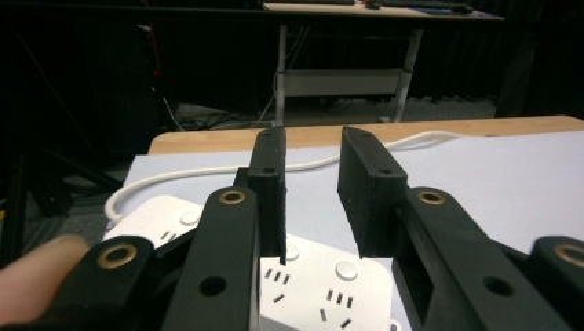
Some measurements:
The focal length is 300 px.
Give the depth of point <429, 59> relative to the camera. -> 7.6 feet
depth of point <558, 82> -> 4.1 feet
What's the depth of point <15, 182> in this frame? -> 3.2 feet
